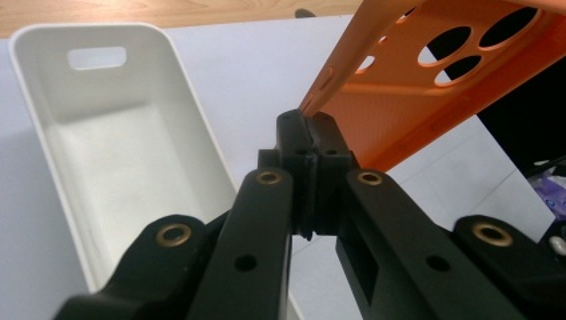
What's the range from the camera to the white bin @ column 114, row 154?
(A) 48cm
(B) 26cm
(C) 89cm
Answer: (B)
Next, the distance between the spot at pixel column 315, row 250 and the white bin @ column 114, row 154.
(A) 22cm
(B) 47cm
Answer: (A)
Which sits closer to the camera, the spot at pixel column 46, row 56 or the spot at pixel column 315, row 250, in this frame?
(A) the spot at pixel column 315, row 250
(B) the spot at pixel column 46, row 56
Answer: (B)
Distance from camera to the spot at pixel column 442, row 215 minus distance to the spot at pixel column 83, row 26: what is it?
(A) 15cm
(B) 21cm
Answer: (B)
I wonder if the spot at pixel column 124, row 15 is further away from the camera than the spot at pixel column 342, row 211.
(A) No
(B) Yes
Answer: (B)
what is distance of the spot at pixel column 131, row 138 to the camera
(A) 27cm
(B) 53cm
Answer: (A)
